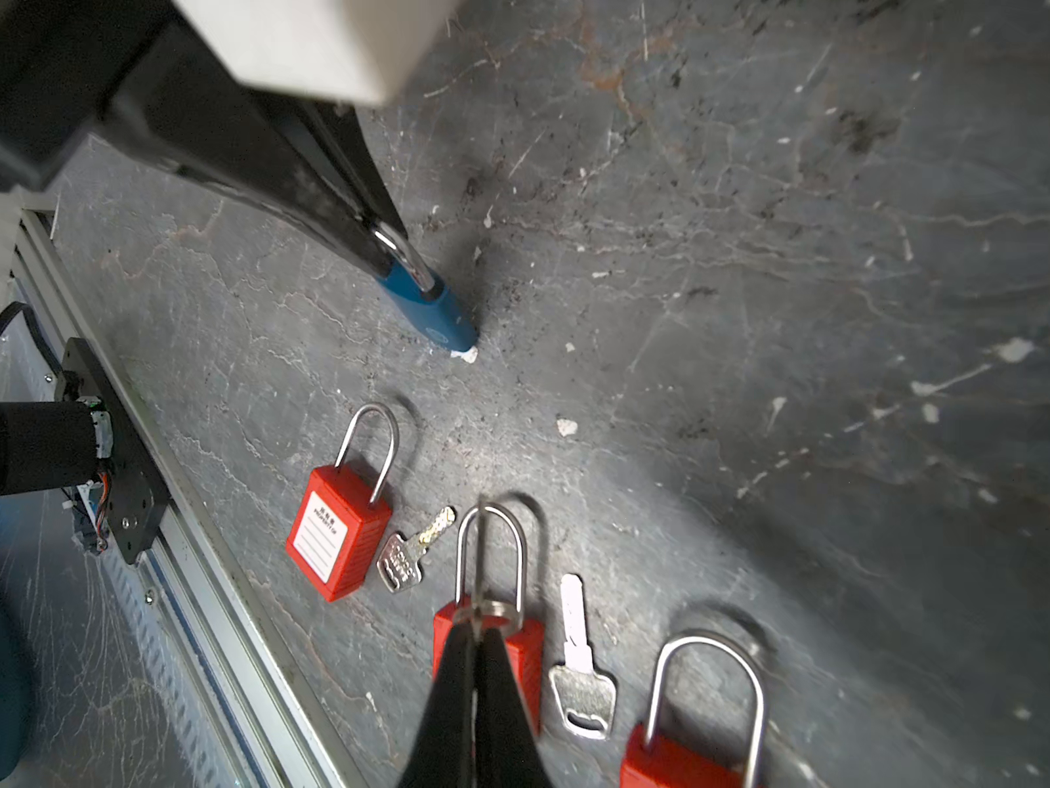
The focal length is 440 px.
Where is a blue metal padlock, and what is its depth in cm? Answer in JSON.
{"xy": [420, 293], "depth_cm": 15.3}
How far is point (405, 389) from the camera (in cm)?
20.4
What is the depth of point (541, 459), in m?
0.169
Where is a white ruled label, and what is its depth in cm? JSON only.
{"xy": [320, 537], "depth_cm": 20.4}
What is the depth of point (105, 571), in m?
0.369
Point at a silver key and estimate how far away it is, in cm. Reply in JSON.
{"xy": [399, 553], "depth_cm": 20.4}
